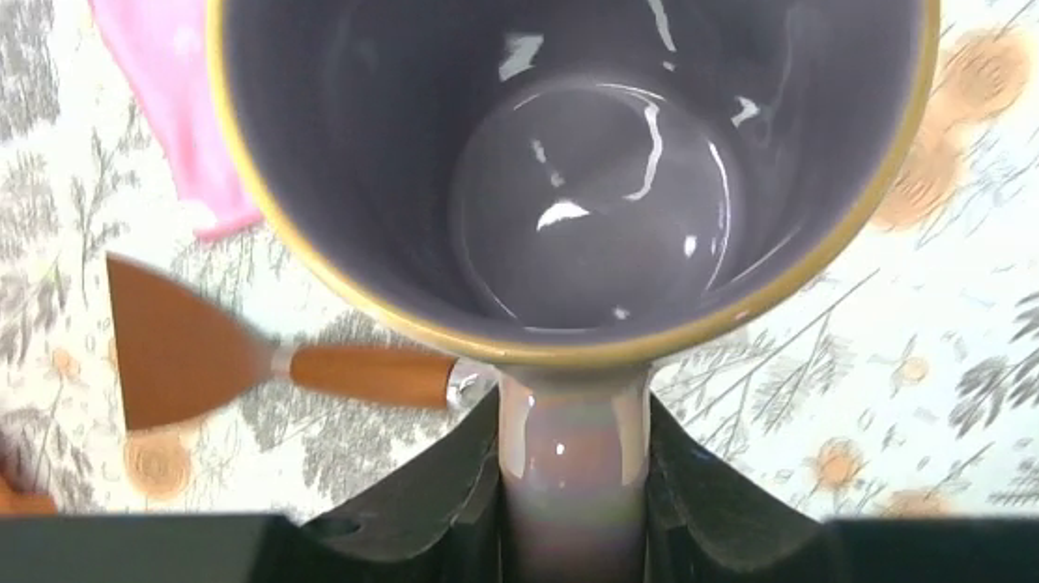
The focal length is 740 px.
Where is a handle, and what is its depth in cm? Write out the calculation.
Location: (395, 376)
Opposite edges: (367, 398), (373, 346)
Apparent size = sqrt((373 - 367)^2 + (398 - 346)^2) = 52 px
Actual size ≈ 2.2 cm
Distance = focal length * actual size / apparent size = 740 * 2.2 / 52 = 31.3 cm
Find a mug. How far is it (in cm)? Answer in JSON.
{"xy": [565, 105], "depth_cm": 15.1}
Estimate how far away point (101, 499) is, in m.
0.378
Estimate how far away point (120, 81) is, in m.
0.329
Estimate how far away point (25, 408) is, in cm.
37.7
